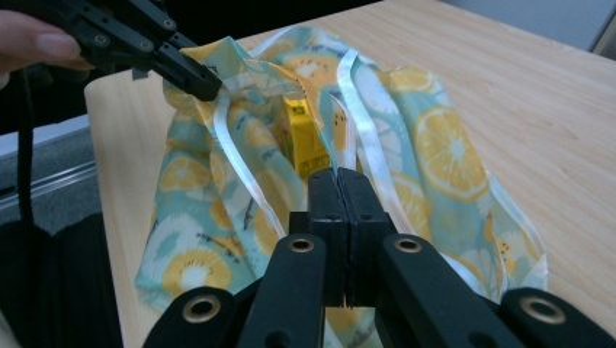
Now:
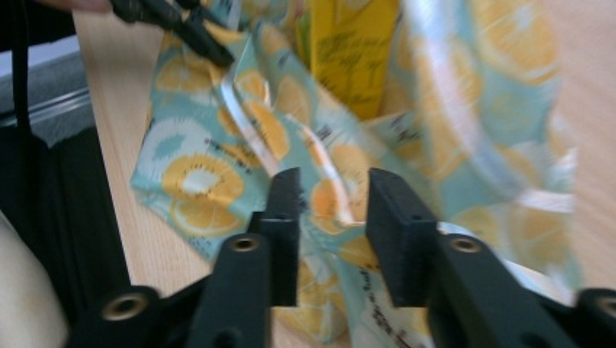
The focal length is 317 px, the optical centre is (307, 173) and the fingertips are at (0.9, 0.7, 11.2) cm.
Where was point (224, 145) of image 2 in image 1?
[214, 237]
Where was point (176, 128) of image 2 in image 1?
[173, 225]
